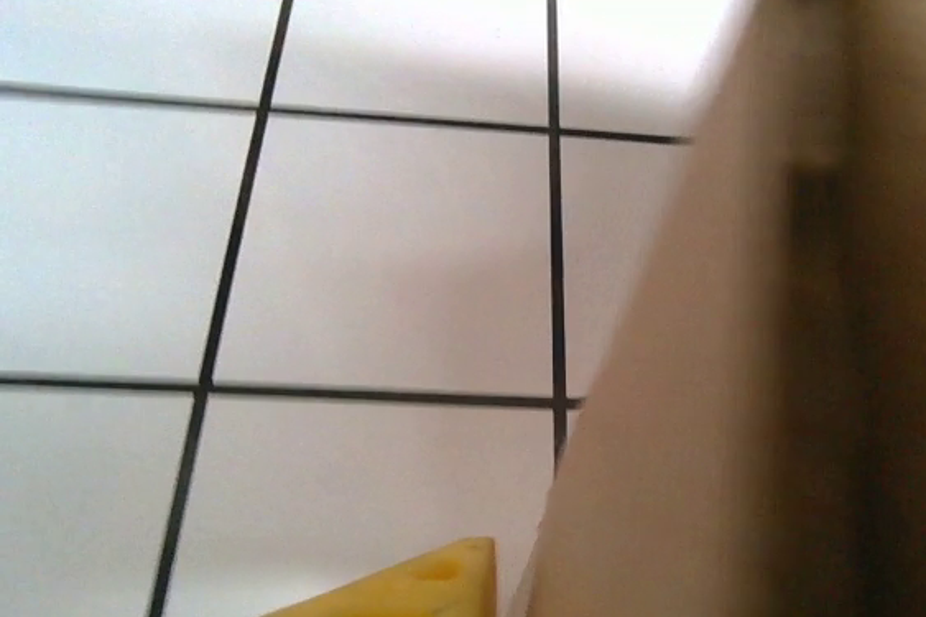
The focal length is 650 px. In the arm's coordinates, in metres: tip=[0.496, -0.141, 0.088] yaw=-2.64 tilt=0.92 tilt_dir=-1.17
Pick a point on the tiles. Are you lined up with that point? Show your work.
Tiles: pixel (380, 247)
Spot straight below the gripper: (489, 606)
Gap right in the picture ~ -0.037 m
Gap up in the picture ~ 0.103 m
Picture right, in the arm's axes = (cos(yaw), sin(yaw)) = (cos(-2.64), sin(-2.64)) = (-0.877, -0.481)
Picture up, in the arm's axes = (-sin(yaw), cos(yaw)) = (0.481, -0.877)
Move = gap right * picture right + gap up * picture up = -0.037 * (-0.877, -0.481) + 0.103 * (0.481, -0.877) = (0.082, -0.073) m
New position = tip + move = (0.496, -0.141) + (0.082, -0.073) = (0.578, -0.214) m
Length of the move = sqrt(0.082**2 + (-0.073)**2) = 0.110 m
Lined up (within 0.02 m)? 0.110 >= 0.02, so no
